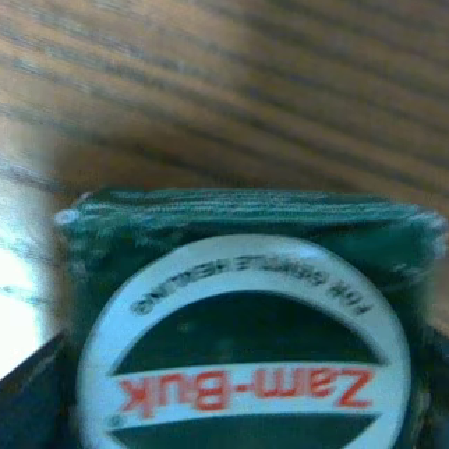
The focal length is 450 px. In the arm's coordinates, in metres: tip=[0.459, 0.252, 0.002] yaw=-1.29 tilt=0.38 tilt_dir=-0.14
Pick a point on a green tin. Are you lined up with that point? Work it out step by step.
Green tin: pixel (247, 324)
Where the gripper would land: (228, 362)
Offset right in the picture ≈ 0.000 m
Offset up in the picture ≈ 0.018 m
Picture right, in the arm's axes = (cos(yaw), sin(yaw)) = (cos(-1.29), sin(-1.29)) = (0.277, -0.961)
Picture up, in the arm's axes = (-sin(yaw), cos(yaw)) = (0.961, 0.277)
Move = offset right × picture right + offset up × picture up = 0.000 × (0.277, -0.961) + 0.018 × (0.961, 0.277) = (0.017, 0.005) m
Target = tip + move = (0.459, 0.252) + (0.017, 0.005) = (0.476, 0.257) m
Length of the move = √(0.017² + 0.005²) = 0.018 m
Lined up (within 0.02 m)? 0.018 < 0.02, so yes
